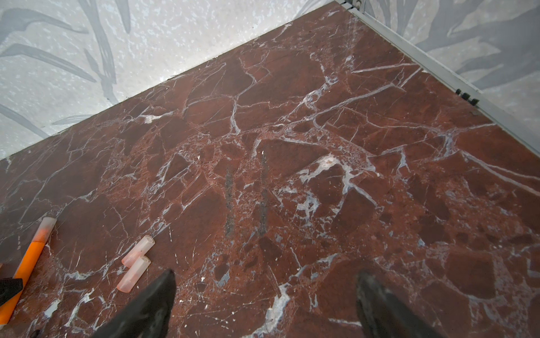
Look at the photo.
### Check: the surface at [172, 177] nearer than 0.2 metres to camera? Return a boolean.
false

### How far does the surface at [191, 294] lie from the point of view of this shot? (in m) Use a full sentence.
The camera is separated from the surface at [191, 294] by 0.205 metres.

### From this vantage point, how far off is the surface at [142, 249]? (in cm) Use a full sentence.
The z-distance from the camera to the surface at [142, 249] is 23.4 centimetres.

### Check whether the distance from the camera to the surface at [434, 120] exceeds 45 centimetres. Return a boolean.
false

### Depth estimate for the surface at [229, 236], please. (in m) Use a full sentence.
Measured from the camera, the surface at [229, 236] is 0.224 metres away.

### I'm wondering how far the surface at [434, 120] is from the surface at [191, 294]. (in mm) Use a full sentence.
The distance of the surface at [191, 294] from the surface at [434, 120] is about 333 millimetres.

